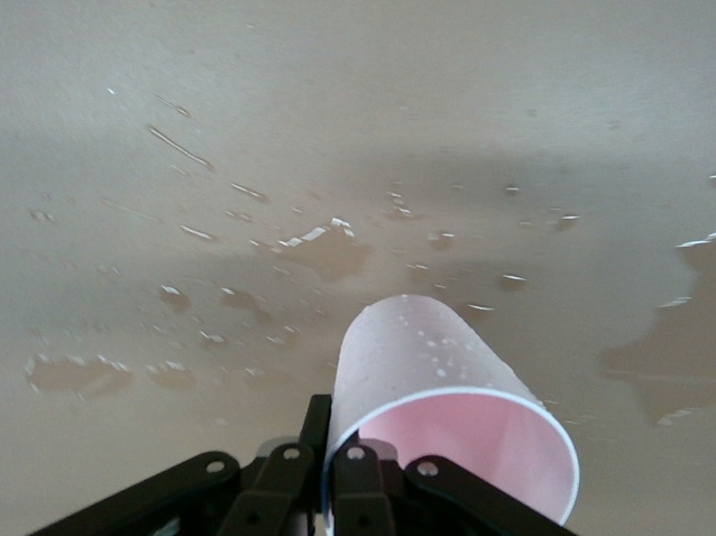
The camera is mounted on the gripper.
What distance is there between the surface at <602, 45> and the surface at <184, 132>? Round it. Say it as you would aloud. ten inches
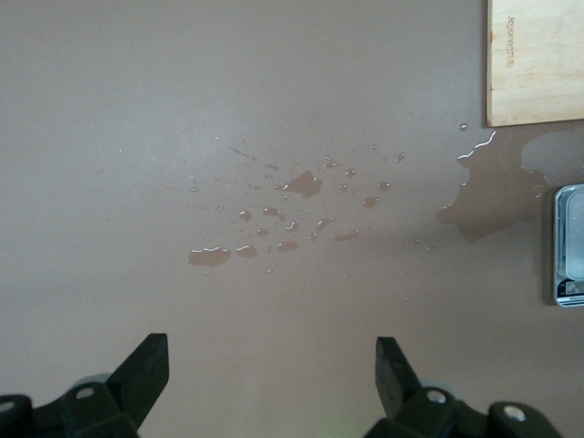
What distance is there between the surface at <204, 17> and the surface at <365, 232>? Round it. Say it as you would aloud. sixteen inches
